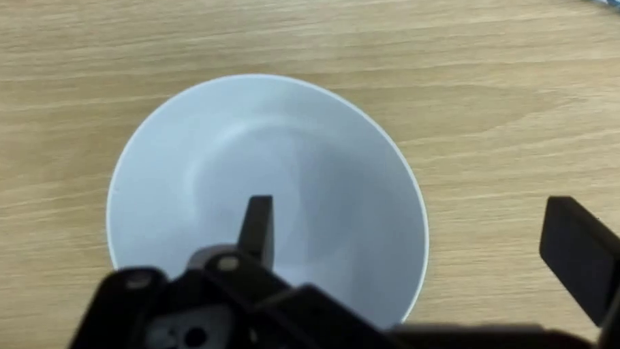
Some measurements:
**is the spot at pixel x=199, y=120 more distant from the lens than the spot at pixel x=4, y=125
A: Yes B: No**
B

